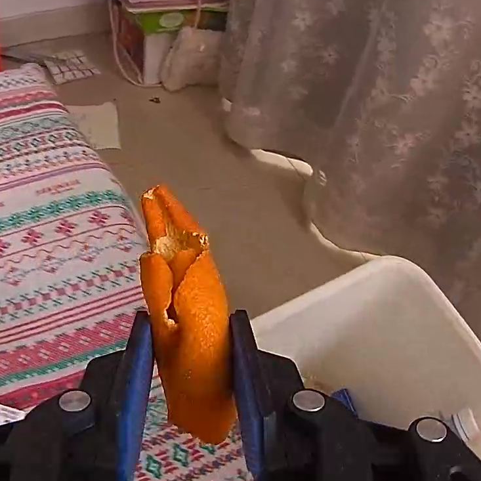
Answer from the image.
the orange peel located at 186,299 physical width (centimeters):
2
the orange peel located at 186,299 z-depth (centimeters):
11
